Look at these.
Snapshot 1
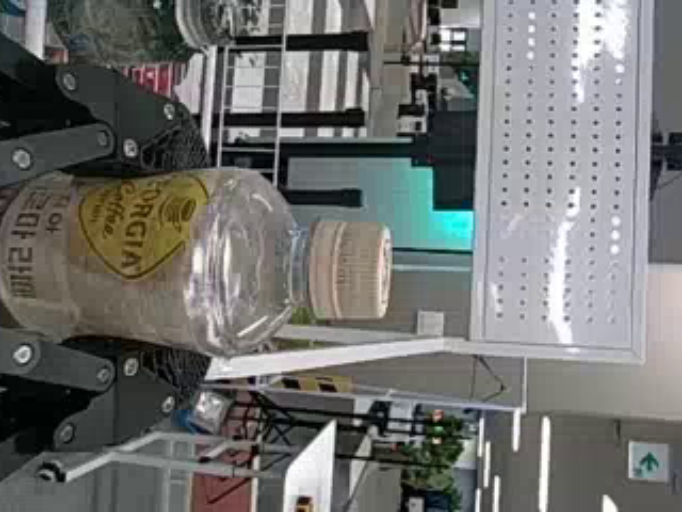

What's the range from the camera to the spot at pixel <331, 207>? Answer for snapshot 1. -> roughly 2.30 metres
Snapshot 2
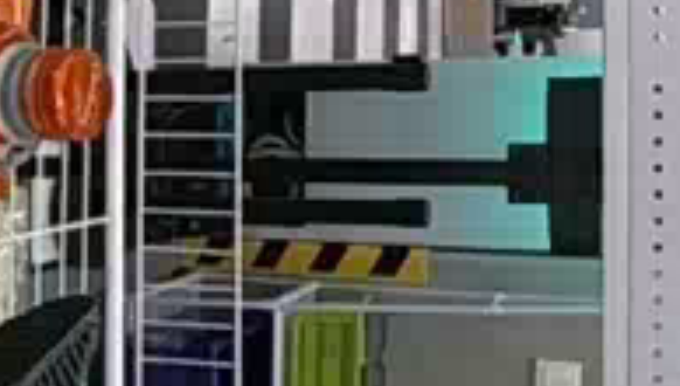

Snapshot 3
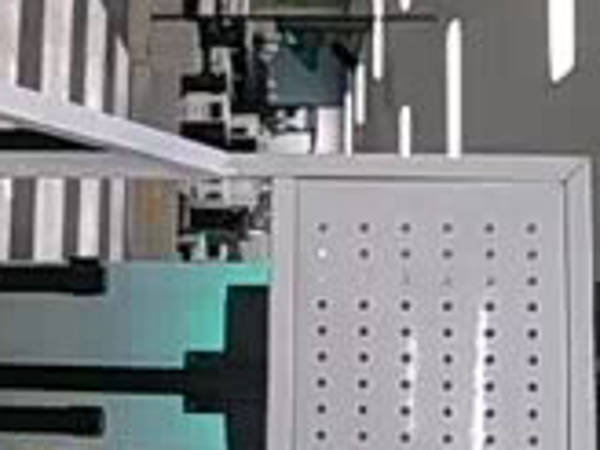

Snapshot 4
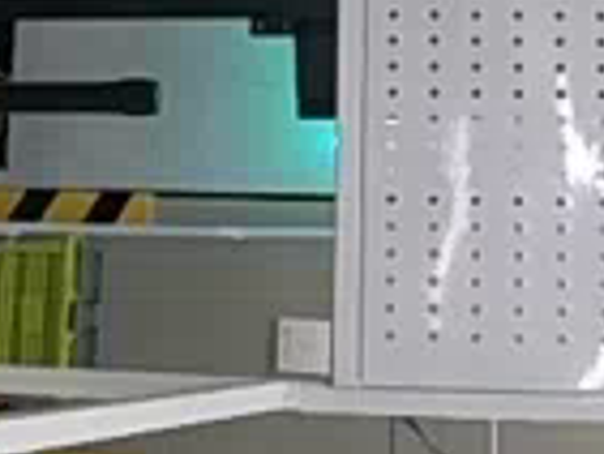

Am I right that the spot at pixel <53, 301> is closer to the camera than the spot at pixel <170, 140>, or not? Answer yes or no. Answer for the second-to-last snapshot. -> no
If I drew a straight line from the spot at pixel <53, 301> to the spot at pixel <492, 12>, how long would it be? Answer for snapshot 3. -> roughly 4.02 metres
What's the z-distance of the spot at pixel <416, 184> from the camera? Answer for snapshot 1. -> roughly 2.22 metres
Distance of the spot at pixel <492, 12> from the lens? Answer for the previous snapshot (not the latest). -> roughly 5.39 metres
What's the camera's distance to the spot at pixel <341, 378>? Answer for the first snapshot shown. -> roughly 2.10 metres
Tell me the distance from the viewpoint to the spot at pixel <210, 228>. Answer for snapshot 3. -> roughly 7.15 metres
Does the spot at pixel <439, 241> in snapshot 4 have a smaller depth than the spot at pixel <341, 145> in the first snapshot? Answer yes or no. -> yes
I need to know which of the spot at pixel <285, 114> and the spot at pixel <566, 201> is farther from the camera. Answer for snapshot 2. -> the spot at pixel <285, 114>
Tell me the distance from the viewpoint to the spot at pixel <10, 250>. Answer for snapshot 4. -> roughly 1.92 metres
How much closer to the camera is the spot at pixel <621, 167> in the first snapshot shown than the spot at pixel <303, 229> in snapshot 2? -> 1.84 metres
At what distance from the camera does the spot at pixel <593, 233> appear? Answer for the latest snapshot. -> roughly 0.56 metres
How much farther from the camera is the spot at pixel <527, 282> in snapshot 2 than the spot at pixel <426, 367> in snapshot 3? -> 1.61 metres
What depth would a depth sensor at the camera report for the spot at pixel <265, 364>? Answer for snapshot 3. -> roughly 1.39 metres
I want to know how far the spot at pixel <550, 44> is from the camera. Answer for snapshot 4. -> roughly 0.56 metres
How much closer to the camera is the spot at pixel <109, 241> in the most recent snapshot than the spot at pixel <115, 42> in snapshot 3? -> 3.53 metres
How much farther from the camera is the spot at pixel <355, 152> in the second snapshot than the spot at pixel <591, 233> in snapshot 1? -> 1.77 metres
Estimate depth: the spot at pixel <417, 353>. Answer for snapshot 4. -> roughly 0.56 metres
